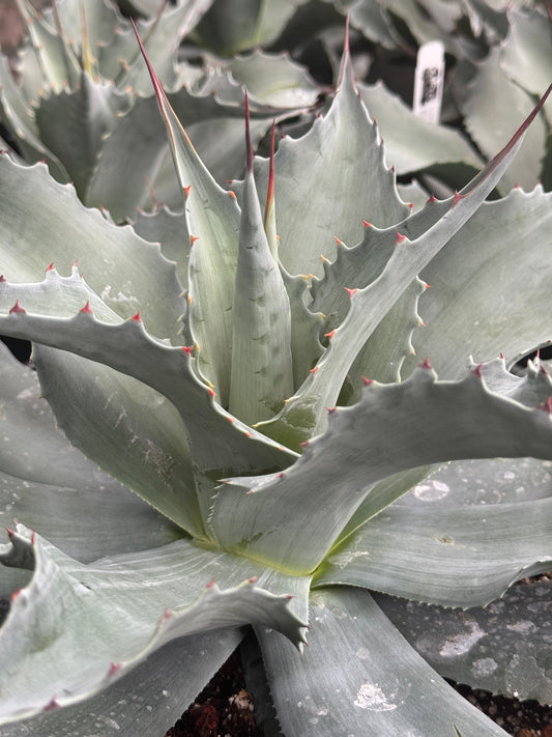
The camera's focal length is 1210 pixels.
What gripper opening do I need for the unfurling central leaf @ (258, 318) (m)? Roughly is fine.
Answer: around 0.02 metres
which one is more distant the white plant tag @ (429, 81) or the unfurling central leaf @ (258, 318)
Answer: the white plant tag
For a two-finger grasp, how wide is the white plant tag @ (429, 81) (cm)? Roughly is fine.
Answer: around 2 centimetres
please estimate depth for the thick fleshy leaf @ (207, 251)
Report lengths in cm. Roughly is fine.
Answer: around 49 centimetres
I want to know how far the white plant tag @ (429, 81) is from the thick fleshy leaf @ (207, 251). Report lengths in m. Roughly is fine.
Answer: around 0.37 metres
